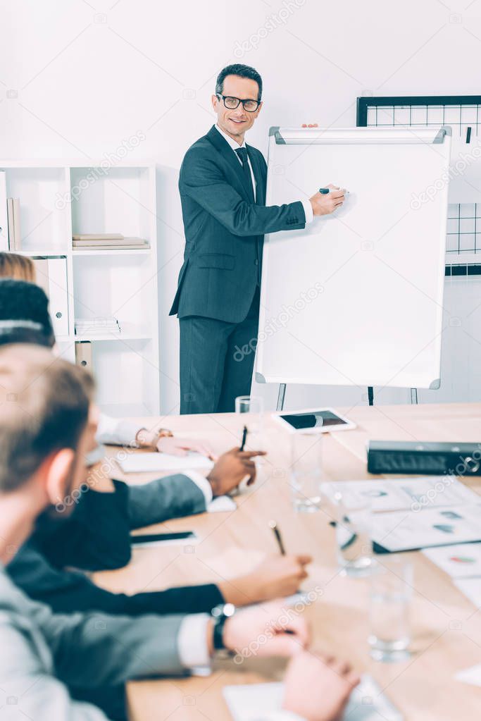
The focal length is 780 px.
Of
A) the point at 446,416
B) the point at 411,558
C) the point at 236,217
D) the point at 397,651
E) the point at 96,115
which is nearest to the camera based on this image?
the point at 397,651

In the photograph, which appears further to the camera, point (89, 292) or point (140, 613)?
point (89, 292)

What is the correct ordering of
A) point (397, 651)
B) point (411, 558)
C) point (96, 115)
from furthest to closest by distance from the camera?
point (96, 115), point (411, 558), point (397, 651)

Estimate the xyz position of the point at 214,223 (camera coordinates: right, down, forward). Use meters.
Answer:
(-0.10, -0.54, 3.06)

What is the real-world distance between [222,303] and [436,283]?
0.83m

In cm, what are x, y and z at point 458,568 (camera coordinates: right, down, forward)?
(36, 34, 127)

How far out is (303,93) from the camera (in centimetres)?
368

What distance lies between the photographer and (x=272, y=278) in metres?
3.11

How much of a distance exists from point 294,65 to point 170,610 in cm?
310

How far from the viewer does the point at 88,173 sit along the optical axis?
3.47 metres

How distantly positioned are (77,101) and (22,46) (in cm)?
32

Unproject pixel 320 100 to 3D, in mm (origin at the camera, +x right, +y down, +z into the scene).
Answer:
(382, -1236, 3697)

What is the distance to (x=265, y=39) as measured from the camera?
3.61 metres

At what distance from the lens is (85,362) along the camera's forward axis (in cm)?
346

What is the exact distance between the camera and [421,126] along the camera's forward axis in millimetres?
3330

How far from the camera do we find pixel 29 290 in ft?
5.41

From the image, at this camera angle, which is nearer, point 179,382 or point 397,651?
point 397,651

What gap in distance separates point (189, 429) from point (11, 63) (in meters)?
2.14

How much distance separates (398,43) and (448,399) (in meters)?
1.78

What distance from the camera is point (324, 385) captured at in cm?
396

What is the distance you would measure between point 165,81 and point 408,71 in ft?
3.85

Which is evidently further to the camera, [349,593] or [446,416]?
[446,416]

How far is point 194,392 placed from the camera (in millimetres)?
3135
